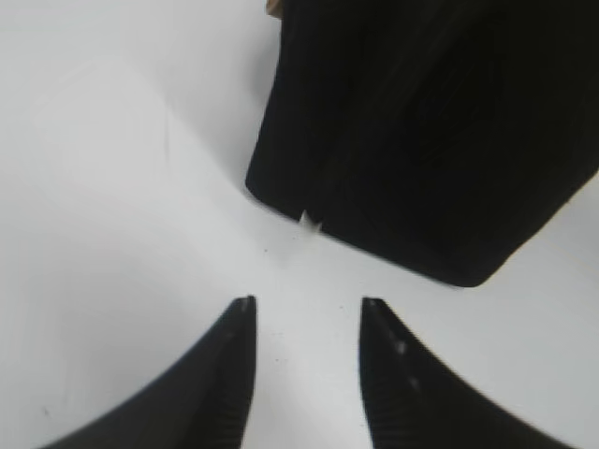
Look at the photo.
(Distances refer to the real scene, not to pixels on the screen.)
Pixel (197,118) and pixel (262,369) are six inches apart.
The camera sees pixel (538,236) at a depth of ten inches.
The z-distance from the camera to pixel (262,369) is nine inches.
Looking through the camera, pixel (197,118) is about ten inches away.
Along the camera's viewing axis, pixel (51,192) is nine inches out.
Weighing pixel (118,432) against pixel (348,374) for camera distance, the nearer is pixel (118,432).
